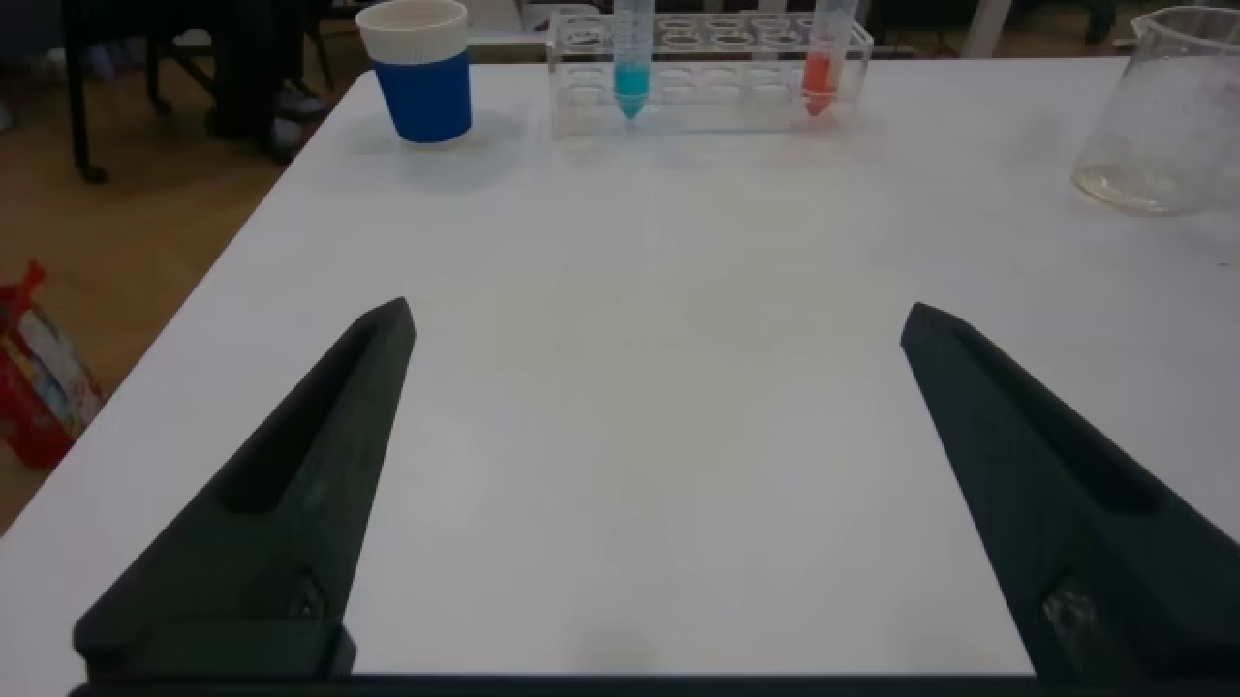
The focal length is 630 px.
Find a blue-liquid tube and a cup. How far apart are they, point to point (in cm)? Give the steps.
Blue-liquid tube: at (626, 45), depth ≈ 45.2 cm
Cup: at (415, 51), depth ≈ 42.1 cm
Difference in the image plane ≈ 14.5 cm
Depth difference = 45.2 - 42.1 = 3.1 cm
Straight-line distance = √(difference in the image plane² + depth difference²) = √(14.5² + 3.1²) = 14.8 cm
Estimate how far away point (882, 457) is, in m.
0.270
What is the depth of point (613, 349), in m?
0.320
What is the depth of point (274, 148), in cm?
195.3
